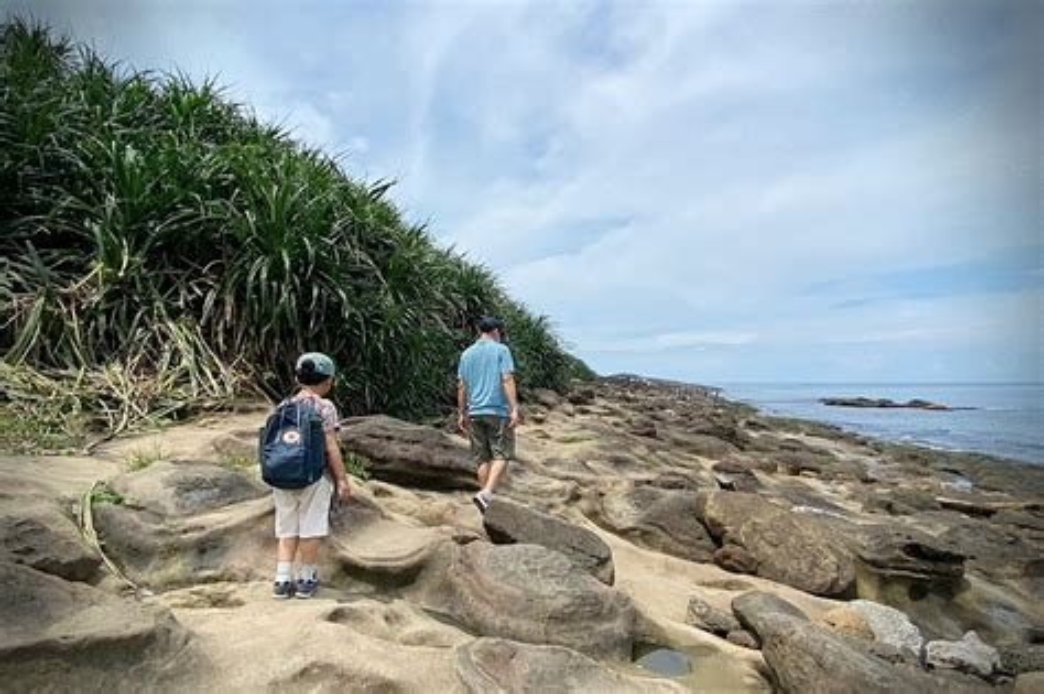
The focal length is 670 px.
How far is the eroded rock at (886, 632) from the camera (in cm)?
331.4
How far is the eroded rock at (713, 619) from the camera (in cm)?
310.0
